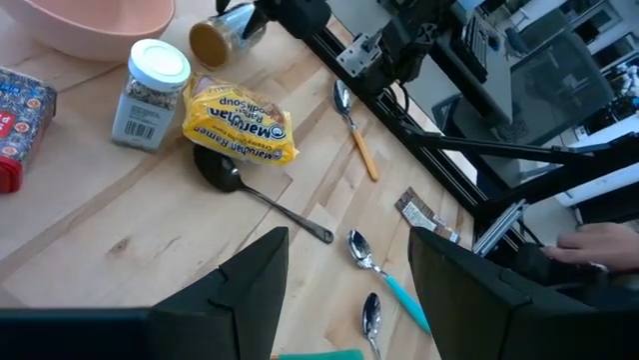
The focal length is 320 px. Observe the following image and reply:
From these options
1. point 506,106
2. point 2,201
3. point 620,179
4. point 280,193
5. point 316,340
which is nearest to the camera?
point 2,201

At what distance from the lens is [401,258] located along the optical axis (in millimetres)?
490

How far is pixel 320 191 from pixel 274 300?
36.8cm

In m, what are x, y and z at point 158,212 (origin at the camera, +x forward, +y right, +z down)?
(0.307, -0.157, 0.028)

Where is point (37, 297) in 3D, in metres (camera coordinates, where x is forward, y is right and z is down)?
(0.230, -0.205, 0.082)

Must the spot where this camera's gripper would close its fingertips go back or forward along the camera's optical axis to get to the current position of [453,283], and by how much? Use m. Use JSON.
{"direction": "back", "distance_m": 0.032}

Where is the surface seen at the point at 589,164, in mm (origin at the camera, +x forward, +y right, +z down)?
(542, 453, -31)

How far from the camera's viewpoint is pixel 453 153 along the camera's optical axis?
0.772m

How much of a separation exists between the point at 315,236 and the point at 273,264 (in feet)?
1.087

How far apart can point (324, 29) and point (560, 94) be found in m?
1.685

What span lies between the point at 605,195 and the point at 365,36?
14.635 ft

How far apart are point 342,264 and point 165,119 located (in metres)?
0.265

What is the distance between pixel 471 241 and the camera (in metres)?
0.645

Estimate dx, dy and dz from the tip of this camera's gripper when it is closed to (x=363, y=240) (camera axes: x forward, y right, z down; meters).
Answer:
(0.331, 0.046, 0.059)

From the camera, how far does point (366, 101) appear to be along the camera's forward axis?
633 mm

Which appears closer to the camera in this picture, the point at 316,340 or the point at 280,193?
the point at 316,340

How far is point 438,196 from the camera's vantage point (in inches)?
25.46

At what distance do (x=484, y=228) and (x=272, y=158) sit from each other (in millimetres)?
514

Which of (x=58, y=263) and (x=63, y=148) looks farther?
(x=63, y=148)

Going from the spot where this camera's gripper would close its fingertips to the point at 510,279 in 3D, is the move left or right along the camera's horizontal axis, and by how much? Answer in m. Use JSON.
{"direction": "right", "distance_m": 0.031}

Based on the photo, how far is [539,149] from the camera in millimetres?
573

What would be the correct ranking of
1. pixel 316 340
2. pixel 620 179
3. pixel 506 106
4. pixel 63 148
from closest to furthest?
1. pixel 63 148
2. pixel 316 340
3. pixel 506 106
4. pixel 620 179

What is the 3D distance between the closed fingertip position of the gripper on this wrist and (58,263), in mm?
256

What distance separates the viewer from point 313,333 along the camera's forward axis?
1.135 feet

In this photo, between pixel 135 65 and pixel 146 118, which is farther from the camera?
pixel 146 118

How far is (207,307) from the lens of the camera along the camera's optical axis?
0.057m

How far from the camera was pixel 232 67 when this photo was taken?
1.505 feet
